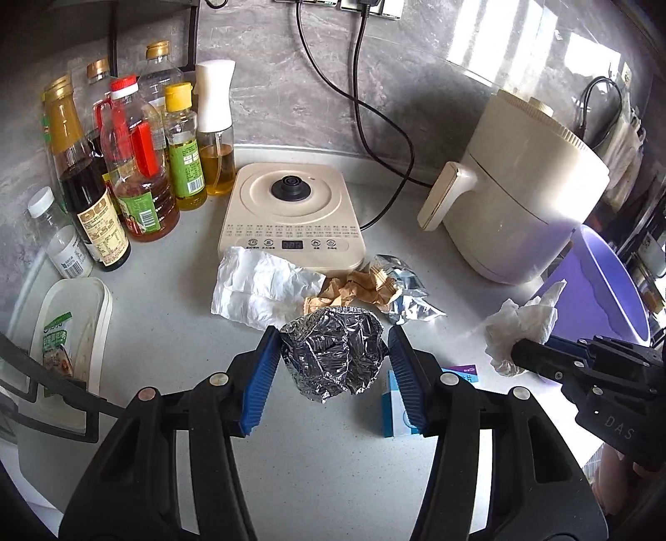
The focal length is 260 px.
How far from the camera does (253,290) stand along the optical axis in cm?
23.1

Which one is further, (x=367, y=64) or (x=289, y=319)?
(x=367, y=64)

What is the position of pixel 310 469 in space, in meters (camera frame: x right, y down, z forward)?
(-0.018, 0.166, 0.162)

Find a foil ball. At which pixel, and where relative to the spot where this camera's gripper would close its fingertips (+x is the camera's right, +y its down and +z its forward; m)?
(333, 354), offset (0.001, 0.000, -0.032)

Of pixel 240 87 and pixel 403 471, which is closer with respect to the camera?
pixel 403 471

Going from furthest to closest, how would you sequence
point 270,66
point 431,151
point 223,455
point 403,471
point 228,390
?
point 431,151, point 270,66, point 403,471, point 228,390, point 223,455

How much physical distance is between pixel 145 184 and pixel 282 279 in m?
0.200

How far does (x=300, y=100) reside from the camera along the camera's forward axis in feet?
1.076

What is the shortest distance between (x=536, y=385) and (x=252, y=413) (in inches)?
14.04

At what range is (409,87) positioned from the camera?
315mm

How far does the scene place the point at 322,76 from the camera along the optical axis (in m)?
0.291

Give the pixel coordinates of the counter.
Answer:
(175, 300)

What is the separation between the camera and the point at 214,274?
270mm

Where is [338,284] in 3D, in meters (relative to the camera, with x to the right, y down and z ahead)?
(0.006, 0.018, 0.258)

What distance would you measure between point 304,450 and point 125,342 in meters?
0.206

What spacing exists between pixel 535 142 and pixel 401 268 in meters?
0.223

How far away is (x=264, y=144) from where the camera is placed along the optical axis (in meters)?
0.380

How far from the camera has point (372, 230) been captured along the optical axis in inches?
14.23

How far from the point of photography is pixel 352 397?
21.0 centimetres
